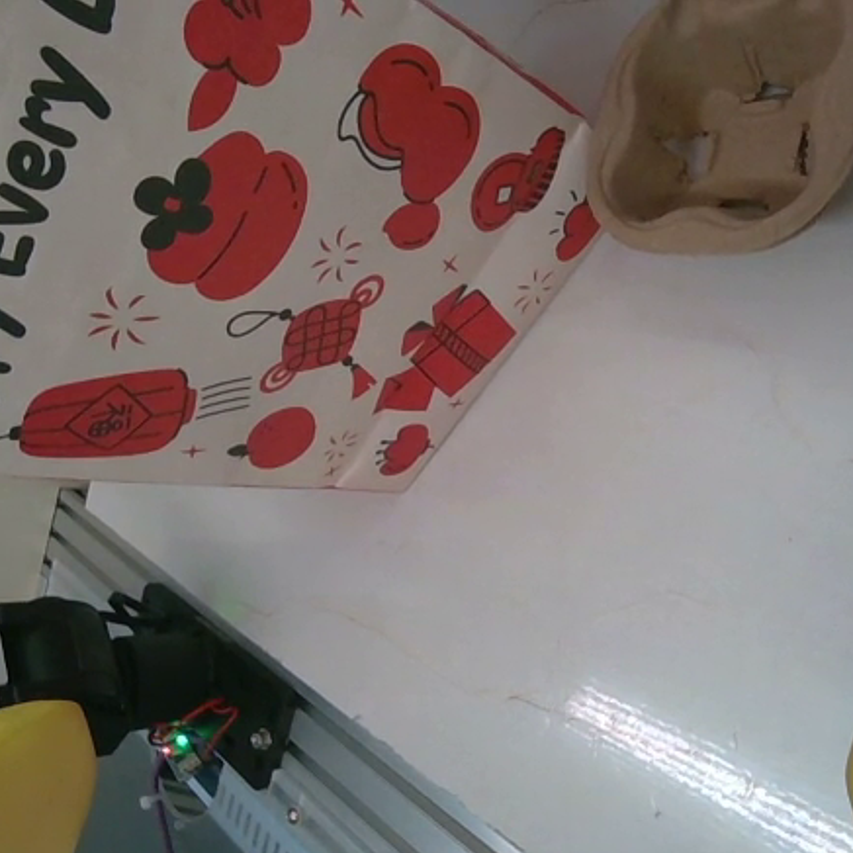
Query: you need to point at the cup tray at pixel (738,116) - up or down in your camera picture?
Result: up
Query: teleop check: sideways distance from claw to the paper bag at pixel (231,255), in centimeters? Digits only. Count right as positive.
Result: -8.0
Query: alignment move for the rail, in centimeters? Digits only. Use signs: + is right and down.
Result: -3.1, +29.5
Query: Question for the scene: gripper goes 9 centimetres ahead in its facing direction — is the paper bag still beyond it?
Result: Yep.
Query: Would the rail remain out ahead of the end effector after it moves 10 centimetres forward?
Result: Yep.
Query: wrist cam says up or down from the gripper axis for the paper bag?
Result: up
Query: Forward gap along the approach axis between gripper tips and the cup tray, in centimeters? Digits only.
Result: 28.5
